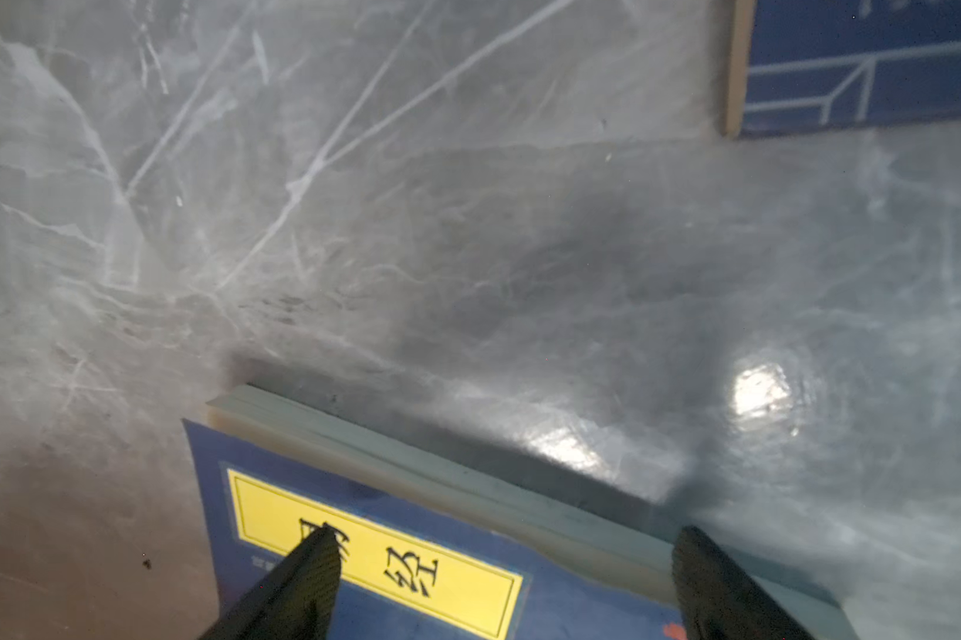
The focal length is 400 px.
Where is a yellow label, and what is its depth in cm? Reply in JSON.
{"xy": [425, 576], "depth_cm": 11.4}
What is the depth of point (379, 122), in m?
0.098
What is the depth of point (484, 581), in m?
0.109
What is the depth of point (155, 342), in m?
0.136
